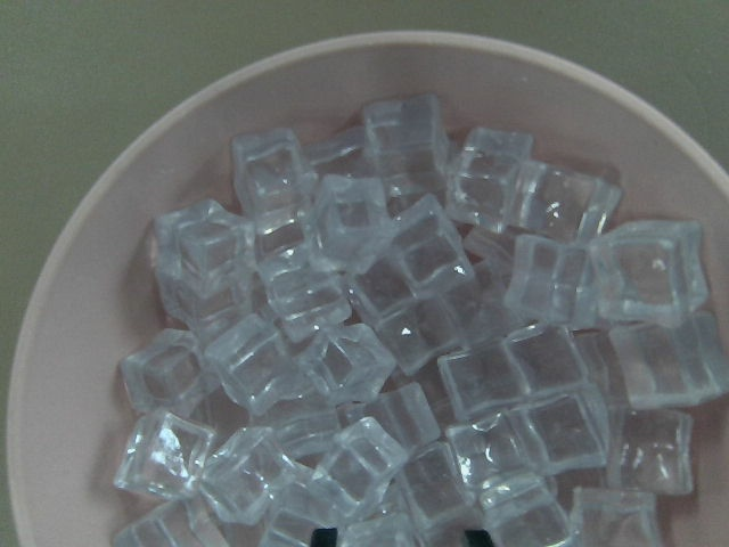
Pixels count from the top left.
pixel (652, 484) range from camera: 5.9 in.
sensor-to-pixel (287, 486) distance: 6.4 in.
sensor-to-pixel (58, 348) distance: 5.5 in.
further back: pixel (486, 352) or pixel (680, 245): Pixel (486, 352).
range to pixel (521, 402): 6.4 in.
